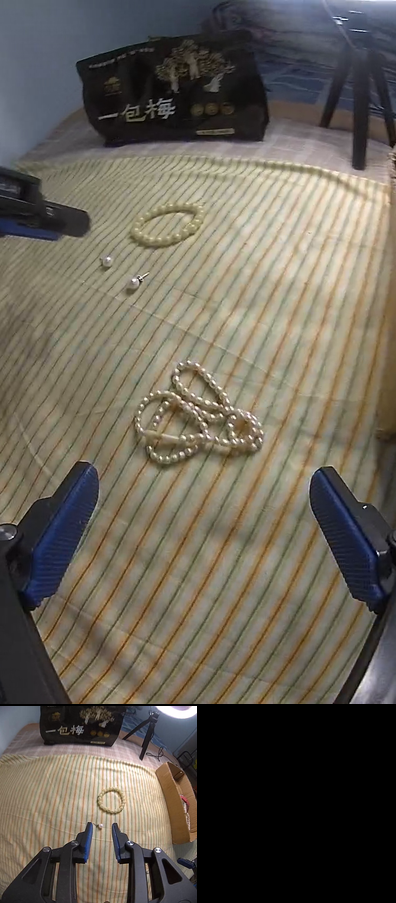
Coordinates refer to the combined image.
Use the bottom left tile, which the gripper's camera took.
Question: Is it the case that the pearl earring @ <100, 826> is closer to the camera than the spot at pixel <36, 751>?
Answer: yes

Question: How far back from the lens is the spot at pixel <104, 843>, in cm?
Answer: Seen from the camera, the spot at pixel <104, 843> lies at a depth of 15.9 cm.

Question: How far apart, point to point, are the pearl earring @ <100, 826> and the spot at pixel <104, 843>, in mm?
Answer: Straight-line distance, the pearl earring @ <100, 826> to the spot at pixel <104, 843>: 34 mm.

